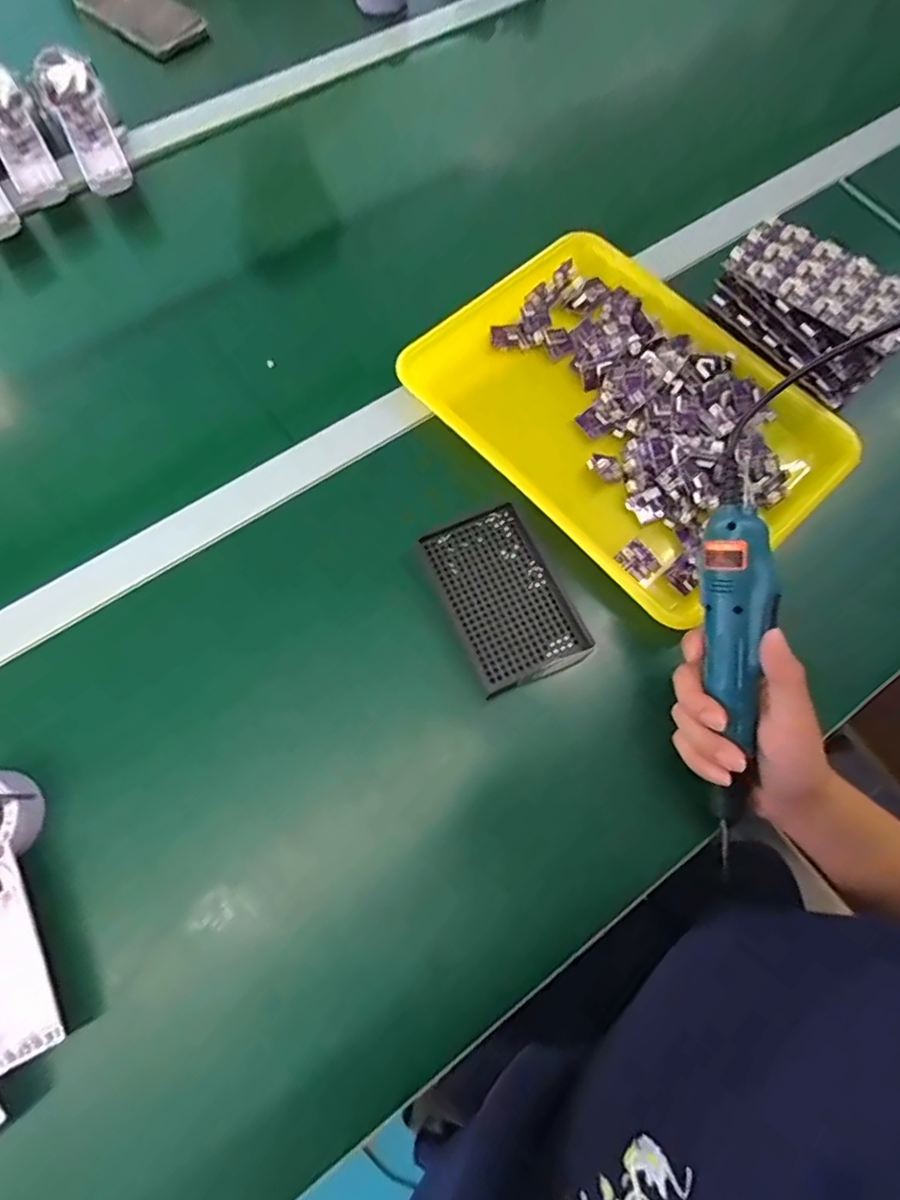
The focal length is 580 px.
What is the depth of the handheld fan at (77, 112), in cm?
57.3
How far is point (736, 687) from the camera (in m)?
0.349
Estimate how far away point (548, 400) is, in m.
0.477
